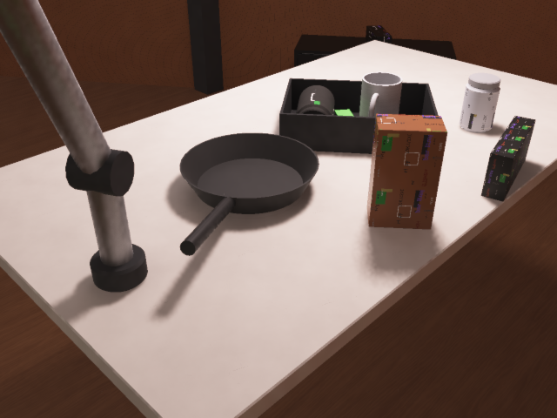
In terms of distance to the camera, between the mug at (380,94) and the spot at pixel (190,344) the larger belongs to the mug at (380,94).
The distance separating the spot at pixel (190,344) and the spot at pixel (327,102) is roughly 0.63 meters.
In the depth comparison of the pan at (244,177) and the box at (406,171), the closer one is the box.
The image puts the spot at pixel (475,191) at a depth of 0.99 meters.
The depth of the spot at pixel (370,124) exceeds that of the spot at pixel (83,165) by 0.41 meters.
The box at (406,171) and the mug at (380,94) are 0.32 meters apart.
The spot at pixel (475,191) and the pan at (244,177) sit about 0.40 meters from each other.
